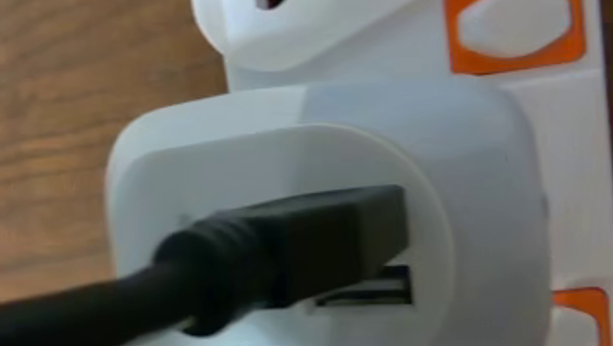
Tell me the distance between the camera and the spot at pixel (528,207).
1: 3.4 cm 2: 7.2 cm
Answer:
2: 7.2 cm
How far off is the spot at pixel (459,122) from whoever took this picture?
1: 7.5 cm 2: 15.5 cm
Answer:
1: 7.5 cm
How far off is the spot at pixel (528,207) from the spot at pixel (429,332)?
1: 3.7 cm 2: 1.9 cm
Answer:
2: 1.9 cm
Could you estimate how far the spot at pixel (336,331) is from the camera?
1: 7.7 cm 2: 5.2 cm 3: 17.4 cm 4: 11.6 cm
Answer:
1: 7.7 cm
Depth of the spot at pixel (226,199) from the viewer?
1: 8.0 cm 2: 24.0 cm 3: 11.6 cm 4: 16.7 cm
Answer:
1: 8.0 cm
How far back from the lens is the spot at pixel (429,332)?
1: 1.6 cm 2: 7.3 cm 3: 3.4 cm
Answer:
2: 7.3 cm
